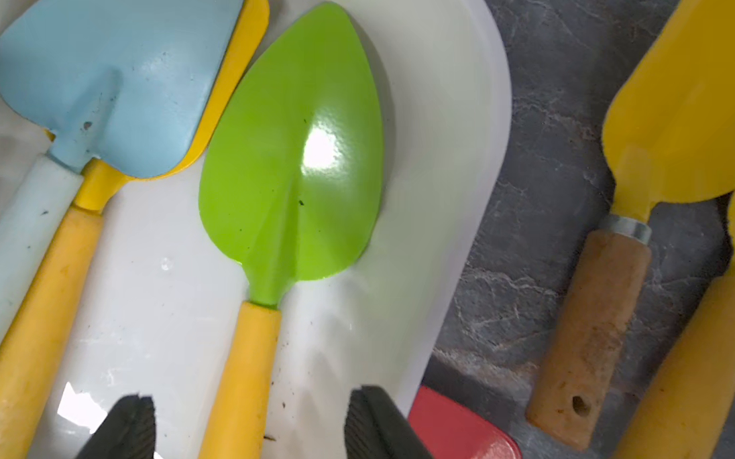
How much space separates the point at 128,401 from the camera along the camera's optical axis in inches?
3.45

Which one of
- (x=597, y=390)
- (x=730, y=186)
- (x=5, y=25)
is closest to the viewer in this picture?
(x=5, y=25)

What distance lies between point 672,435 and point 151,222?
0.224m

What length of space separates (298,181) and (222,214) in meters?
0.034

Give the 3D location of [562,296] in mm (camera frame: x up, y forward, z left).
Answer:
(-26, 237, -83)

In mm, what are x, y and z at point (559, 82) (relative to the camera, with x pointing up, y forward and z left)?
(63, 224, -82)

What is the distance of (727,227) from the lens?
0.257 meters

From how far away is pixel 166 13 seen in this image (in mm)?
143

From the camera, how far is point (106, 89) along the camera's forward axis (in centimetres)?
14.6

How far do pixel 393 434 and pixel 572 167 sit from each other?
17.4 centimetres

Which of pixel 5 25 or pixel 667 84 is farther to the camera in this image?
pixel 667 84

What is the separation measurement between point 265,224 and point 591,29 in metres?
0.167

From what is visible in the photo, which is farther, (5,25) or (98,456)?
(5,25)

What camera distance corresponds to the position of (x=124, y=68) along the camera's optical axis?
14.7 centimetres

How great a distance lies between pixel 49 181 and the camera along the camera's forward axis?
137mm

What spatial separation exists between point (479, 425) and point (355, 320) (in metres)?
0.072

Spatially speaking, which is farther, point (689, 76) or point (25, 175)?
point (689, 76)

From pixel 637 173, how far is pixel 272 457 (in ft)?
0.638

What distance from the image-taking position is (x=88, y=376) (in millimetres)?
174

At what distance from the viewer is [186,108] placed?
0.162m

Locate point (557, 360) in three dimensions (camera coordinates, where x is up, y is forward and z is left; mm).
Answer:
(-47, 213, -71)

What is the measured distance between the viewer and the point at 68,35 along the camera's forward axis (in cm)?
12.9

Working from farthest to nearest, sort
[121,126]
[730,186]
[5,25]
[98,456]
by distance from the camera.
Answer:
[730,186], [121,126], [5,25], [98,456]
